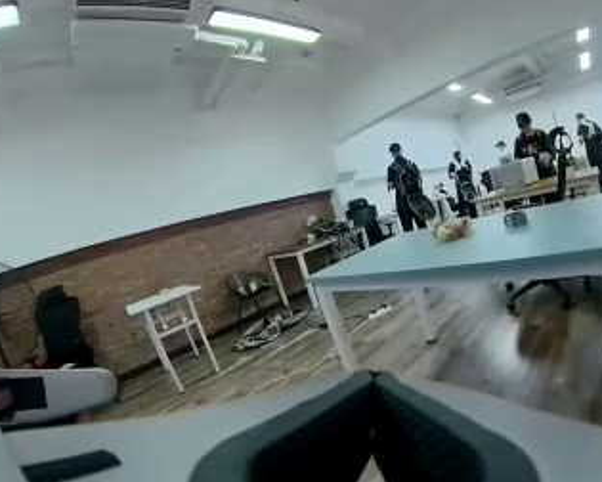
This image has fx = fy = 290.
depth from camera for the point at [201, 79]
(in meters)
3.57m
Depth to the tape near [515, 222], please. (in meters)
0.85m
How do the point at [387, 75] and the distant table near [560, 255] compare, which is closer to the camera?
the distant table near [560, 255]
